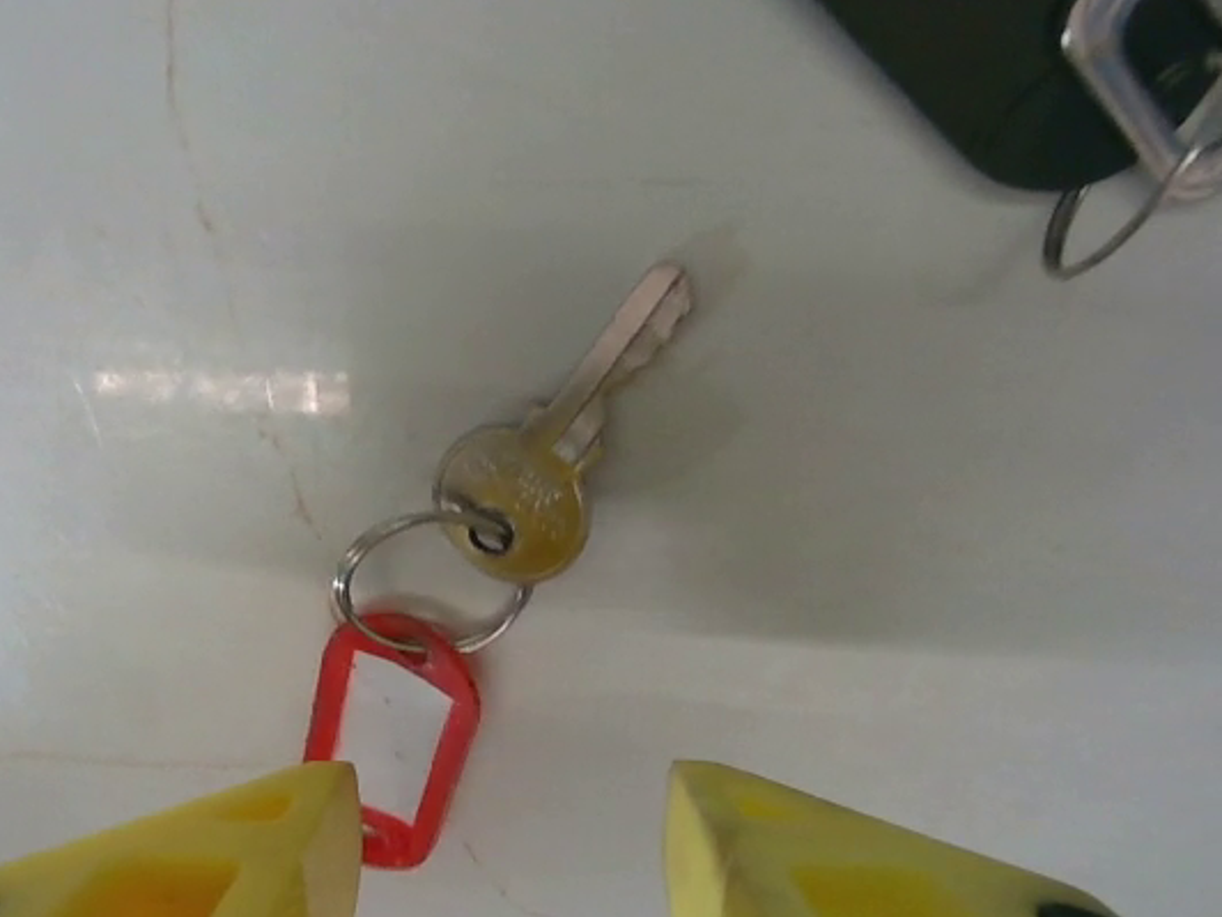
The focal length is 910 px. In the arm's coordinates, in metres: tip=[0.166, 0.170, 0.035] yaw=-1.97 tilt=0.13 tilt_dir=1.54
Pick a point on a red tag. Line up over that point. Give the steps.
Red tag: pixel (396, 727)
Spot straight below the gripper: (534, 665)
Gap right in the image ≈ -0.017 m
Gap up in the image ≈ -0.013 m
Image right, in the arm's axes = (cos(yaw), sin(yaw)) = (cos(-1.97), sin(-1.97)) = (-0.389, -0.921)
Image up, in the arm's axes = (-sin(yaw), cos(yaw)) = (0.921, -0.389)
Move = gap right × image right + gap up × image up = -0.017 × (-0.389, -0.921) + (-0.013) × (0.921, -0.389) = (-0.005, 0.021) m
New position = tip + move = (0.166, 0.170) + (-0.005, 0.021) = (0.161, 0.191) m
Distance to move = √((-0.005)² + 0.021²) = 0.022 m
Lined up already (within 0.02 m)? 0.022 ≥ 0.02, so no
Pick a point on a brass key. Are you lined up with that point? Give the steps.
Brass key: pixel (534, 492)
Spot straight below the gripper: (534, 665)
Gap right in the image ≈ 0.000 m
Gap up in the image ≈ 0.027 m
Image right, in the arm's axes = (cos(yaw), sin(yaw)) = (cos(-1.97), sin(-1.97)) = (-0.389, -0.921)
Image up, in the arm's axes = (-sin(yaw), cos(yaw)) = (0.921, -0.389)
Move = gap right × image right + gap up × image up = 0.000 × (-0.389, -0.921) + 0.027 × (0.921, -0.389) = (0.025, -0.011) m
New position = tip + move = (0.166, 0.170) + (0.025, -0.011) = (0.191, 0.159) m
Distance to move = √(0.025² + (-0.011)²) = 0.027 m
Lined up (within 0.02 m)? 0.027 ≥ 0.02, so no
